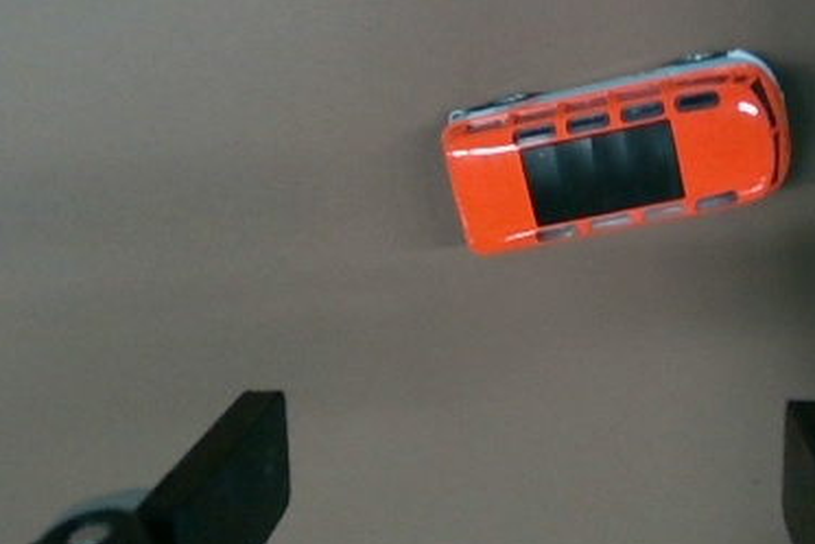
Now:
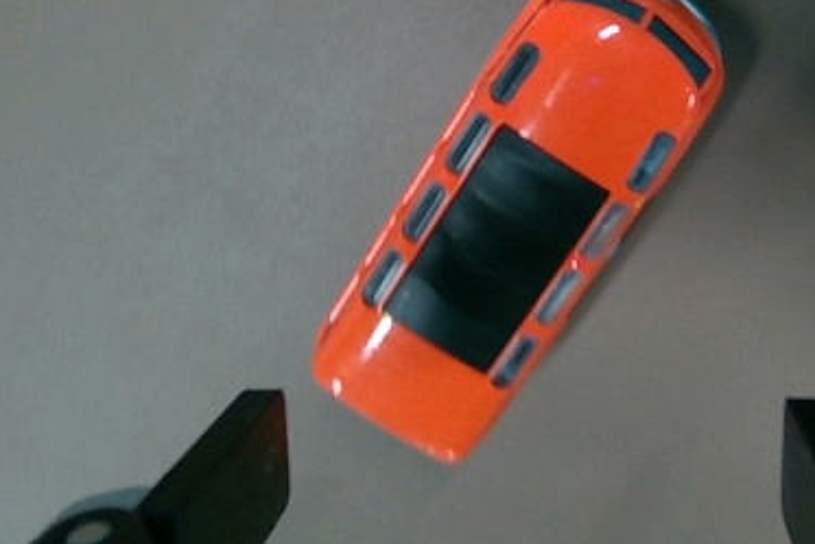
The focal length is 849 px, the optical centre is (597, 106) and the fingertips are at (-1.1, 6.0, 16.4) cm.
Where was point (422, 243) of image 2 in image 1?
[574, 137]
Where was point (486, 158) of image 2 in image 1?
[646, 128]
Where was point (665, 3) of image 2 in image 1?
[782, 126]
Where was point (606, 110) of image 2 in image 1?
[717, 155]
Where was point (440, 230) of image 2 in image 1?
[590, 140]
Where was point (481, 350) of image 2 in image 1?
[549, 213]
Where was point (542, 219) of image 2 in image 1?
[645, 182]
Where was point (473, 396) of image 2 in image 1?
[517, 228]
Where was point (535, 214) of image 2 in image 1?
[645, 177]
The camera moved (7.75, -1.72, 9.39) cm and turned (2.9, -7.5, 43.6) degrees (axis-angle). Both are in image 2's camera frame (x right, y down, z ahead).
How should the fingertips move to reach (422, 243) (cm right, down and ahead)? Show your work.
In image 1: (574, 137)
Lens distortion: small
Without the rotation = (574, 137) rotated by (-2.9, 7.5, -43.6) degrees = (719, 143)
Parallax in x = 719 − 422 = 297 px
Pixels from centre = 719 − 597 = 122 px
Depth = (focal length × move right − pixels from centre × move ahead) / parallax = (849 × 7.75 − 122 × 9.39) / 297 = (6579.75 − 1145.58) / 297 = 5434.17 / 297 = 18.3 cm
Right of the camera = (x − centre x) × depth / focal length = (422 − 597) × 18.3 / 849 = -3.8 cm
Down from the camera = (y − centre y) × depth / focal length = (243 − 106) × 18.3 / 849 = 3.0 cm
Offset = (right, down, depth) − fingertips = (-3.8, 3.0, 18.3) − (-1.1, 6.0, 16.4) = (-2.7, -3.0, 1.9) cm
If I closed now, would that point be between the fingertips? no
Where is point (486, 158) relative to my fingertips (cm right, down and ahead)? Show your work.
In image 1: (646, 128)
Lens distortion: small
Without the rotation = (646, 128) rotated by (-2.9, 7.5, -43.6) degrees = (766, 86)
Parallax in x = 766 − 486 = 280 px
Pixels from centre = 766 − 597 = 169 px
Depth = (focal length × move right − pixels from centre × move ahead) / parallax = (849 × 7.75 − 169 × 9.39) / 280 = (6579.75 − 1586.91) / 280 = 4992.84 / 280 = 17.8 cm
Right of the camera = (x − centre x) × depth / focal length = (486 − 597) × 17.8 / 849 = -2.3 cm
Down from the camera = (y − centre y) × depth / focal length = (158 − 106) × 17.8 / 849 = 1.1 cm
Offset = (right, down, depth) − fingertips = (-2.3, 1.1, 17.8) − (-1.1, 6.0, 16.4) = (-1.2, -4.9, 1.4) cm
If I closed now, would that point be between the fingertips? no
